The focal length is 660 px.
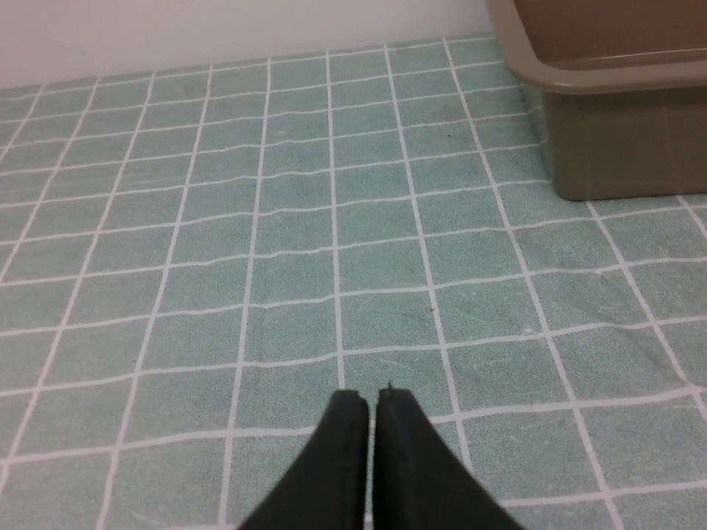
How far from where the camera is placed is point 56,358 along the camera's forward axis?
0.31 meters

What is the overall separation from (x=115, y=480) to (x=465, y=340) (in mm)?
158

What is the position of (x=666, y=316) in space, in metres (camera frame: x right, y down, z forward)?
(0.143, 0.024, 0.303)

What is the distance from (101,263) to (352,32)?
0.964 feet

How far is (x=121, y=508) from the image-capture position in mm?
250

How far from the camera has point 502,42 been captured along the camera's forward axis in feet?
1.10

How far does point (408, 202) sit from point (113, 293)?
0.553ft

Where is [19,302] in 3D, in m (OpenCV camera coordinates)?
(-0.171, 0.019, 0.343)

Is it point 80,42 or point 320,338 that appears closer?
point 320,338

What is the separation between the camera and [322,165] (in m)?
0.42

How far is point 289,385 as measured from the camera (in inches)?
11.40

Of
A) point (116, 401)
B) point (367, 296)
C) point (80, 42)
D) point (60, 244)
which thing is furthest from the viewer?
point (80, 42)

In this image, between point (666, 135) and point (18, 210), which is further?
point (18, 210)

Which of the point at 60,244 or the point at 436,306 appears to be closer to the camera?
the point at 436,306

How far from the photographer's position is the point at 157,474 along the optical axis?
0.26m

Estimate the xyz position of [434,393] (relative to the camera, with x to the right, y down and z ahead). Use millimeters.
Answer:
(34, 54, 280)

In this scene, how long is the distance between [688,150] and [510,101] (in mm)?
149

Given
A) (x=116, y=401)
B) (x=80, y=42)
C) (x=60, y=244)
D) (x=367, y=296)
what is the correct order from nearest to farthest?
(x=116, y=401)
(x=367, y=296)
(x=60, y=244)
(x=80, y=42)

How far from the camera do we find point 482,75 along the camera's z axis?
1.630 ft

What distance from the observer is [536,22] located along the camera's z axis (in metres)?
0.48

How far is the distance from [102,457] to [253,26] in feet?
1.24

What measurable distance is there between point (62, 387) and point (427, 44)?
389 millimetres

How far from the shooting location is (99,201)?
410mm
